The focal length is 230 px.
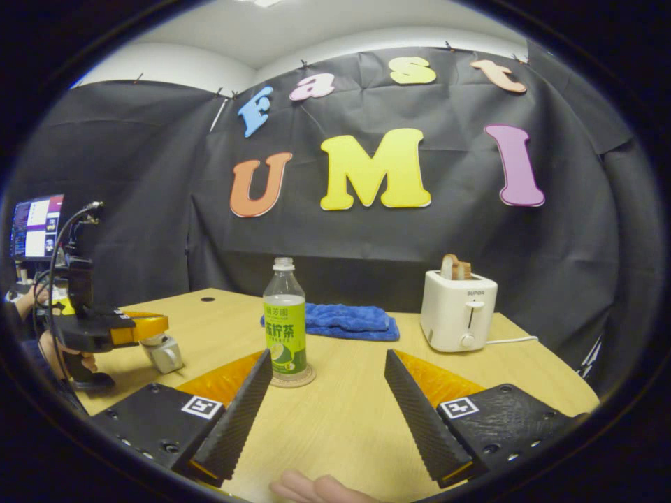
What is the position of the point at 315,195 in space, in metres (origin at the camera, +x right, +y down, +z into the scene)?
(-0.068, -0.227, 0.801)

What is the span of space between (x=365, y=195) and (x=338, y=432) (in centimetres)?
70.6

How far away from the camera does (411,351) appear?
0.399m

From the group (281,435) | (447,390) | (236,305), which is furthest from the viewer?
(236,305)

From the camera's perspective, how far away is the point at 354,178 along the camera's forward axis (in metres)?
0.748

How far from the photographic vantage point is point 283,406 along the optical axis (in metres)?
0.227

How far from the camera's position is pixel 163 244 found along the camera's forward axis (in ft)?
2.937

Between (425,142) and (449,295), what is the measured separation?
0.572 m

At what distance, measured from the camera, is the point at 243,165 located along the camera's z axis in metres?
0.969

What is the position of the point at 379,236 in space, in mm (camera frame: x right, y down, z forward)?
(137, -55, 701)

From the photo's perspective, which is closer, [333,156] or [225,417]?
[225,417]

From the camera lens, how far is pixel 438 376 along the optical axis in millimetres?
94

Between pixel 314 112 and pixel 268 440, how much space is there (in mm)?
1167

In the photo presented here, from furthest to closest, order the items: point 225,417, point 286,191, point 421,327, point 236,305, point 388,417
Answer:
point 286,191 → point 236,305 → point 421,327 → point 388,417 → point 225,417

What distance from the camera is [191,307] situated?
624 mm

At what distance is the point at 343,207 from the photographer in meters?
0.757

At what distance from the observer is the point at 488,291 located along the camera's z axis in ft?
1.174

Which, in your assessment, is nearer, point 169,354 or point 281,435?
point 281,435

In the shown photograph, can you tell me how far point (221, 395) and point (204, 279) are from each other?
107.9cm

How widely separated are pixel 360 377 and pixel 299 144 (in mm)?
931

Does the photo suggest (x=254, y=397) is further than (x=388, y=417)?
No

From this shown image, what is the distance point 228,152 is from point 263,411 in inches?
50.00

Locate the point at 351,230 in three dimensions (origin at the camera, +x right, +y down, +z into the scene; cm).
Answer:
(5.1, -7.7, 74.0)
